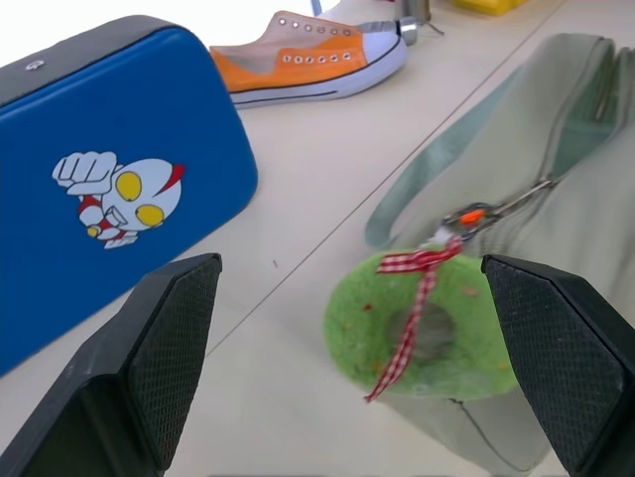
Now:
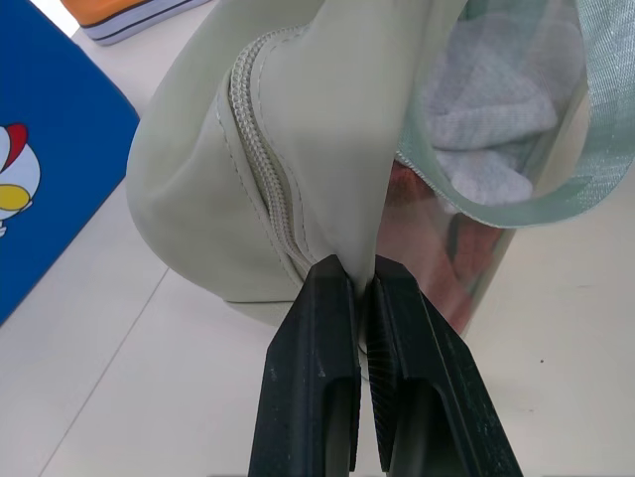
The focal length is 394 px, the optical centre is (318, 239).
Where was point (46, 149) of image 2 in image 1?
[190, 186]
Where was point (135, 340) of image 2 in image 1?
[219, 364]
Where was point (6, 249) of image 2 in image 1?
[127, 255]
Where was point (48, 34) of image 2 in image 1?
[229, 106]
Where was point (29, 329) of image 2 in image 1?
hidden
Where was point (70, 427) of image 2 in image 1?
hidden
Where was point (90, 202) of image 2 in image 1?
[200, 235]
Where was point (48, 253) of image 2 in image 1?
[153, 267]
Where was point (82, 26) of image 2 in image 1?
hidden
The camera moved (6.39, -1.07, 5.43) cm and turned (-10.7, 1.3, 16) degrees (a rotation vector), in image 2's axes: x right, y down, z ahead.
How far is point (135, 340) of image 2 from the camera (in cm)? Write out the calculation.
Match in image 1: (219, 364)
Lens distortion: small
Without the rotation = (219, 364) rotated by (10.7, -1.3, -16) degrees = (241, 310)
Disparity in x = 241 − 135 = 106 px
Pixels from centre = 241 − 318 = -77 px
Depth = (focal length × move right − pixels from centre × move ahead) / disparity = (394 × 6.39 − (-77) × 5.43) / 106 = (2517.66 − (-418.11)) / 106 = 2935.77 / 106 = 27.7 cm
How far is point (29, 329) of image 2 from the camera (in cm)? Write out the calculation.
Match in image 1: hidden, so can't triangulate
Estimated depth ≈ 31.9 cm
